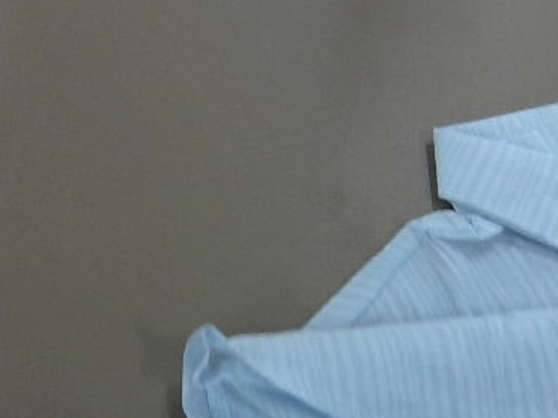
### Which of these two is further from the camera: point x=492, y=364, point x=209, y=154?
point x=209, y=154

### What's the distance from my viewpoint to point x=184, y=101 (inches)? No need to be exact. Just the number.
13

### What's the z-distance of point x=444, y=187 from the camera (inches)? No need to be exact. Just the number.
13

